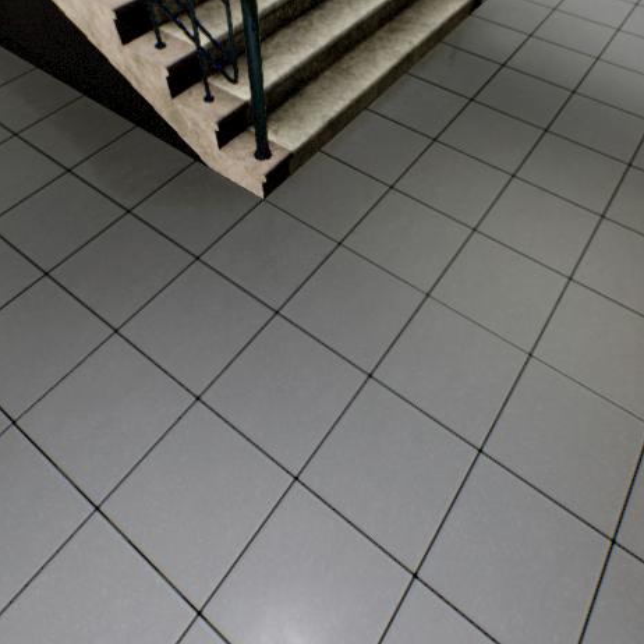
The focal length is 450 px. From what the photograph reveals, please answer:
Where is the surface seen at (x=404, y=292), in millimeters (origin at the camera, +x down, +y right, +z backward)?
(-149, 386, -2098)

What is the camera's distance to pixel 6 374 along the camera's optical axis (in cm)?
183

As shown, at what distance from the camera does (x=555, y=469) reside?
175cm

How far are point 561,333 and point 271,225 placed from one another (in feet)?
4.77

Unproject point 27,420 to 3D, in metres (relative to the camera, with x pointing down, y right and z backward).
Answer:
(0.38, -1.16, -1.75)

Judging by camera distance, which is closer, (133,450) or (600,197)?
(133,450)

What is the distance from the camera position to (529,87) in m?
2.91

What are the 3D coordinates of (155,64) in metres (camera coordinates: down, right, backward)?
(-1.25, -0.81, -2.05)

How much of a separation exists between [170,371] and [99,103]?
1948mm

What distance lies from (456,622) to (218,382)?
1.16 metres

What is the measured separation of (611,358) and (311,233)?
1459 mm

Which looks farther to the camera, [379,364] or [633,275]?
[633,275]

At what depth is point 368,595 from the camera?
5.03 ft

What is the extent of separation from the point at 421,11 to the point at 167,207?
2319 millimetres

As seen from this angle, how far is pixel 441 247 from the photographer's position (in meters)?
2.23

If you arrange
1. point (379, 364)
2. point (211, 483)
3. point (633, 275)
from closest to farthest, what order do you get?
1. point (211, 483)
2. point (379, 364)
3. point (633, 275)

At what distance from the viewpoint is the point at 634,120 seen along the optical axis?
9.09 ft

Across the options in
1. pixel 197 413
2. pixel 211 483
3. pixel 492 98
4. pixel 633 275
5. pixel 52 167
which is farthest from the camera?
pixel 492 98

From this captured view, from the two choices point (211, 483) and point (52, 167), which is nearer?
point (211, 483)

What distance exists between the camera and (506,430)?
71.2 inches

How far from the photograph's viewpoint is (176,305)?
2017mm

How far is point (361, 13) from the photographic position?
265 cm

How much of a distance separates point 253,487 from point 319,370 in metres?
0.52
